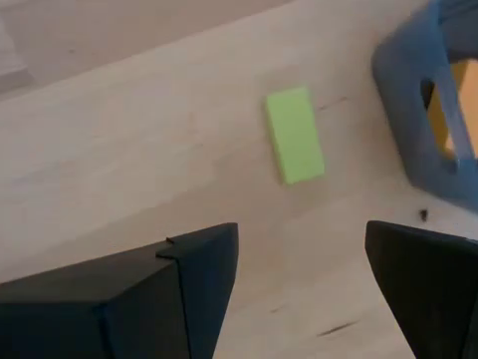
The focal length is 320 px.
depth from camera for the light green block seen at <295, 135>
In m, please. 0.215 m
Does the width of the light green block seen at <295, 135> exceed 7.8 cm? no
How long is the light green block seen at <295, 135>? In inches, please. 2.4 in
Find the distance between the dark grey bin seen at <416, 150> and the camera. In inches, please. 8.7 in
